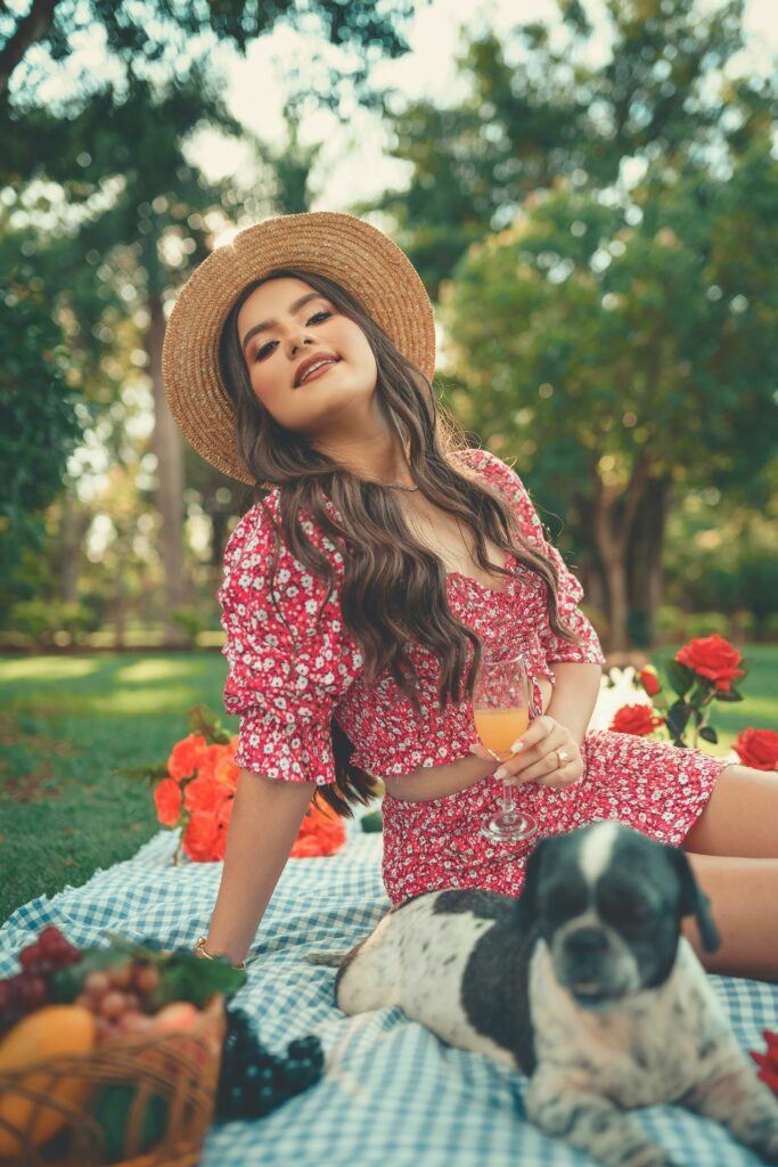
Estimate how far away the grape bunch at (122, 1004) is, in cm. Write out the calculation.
Endpoints: (77, 999), (153, 999)
Real size ≈ 12.0 cm
Size in pixels = 153 - 77 = 76 px
Focal length ≈ 890 px
Depth = focal length · real size / size in pixels = 890 · 12.0 / 76 = 140.5 cm
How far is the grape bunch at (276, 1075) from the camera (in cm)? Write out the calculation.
Endpoints: (235, 1008), (235, 1122)
Real size ≈ 20.7 cm
Size in pixels = 1122 - 1008 = 114 px
Depth = focal length · real size / size in pixels = 890 · 20.7 / 114 = 161.6 cm
